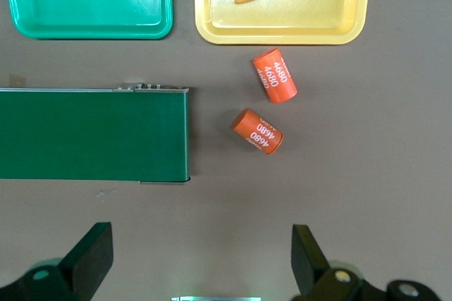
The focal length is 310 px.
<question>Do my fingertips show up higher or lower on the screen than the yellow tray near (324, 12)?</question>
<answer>lower</answer>
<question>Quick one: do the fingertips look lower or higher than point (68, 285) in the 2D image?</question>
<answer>higher</answer>
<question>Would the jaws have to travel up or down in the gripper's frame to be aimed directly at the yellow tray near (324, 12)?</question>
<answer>up</answer>
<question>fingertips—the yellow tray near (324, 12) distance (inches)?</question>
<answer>17.4 inches</answer>
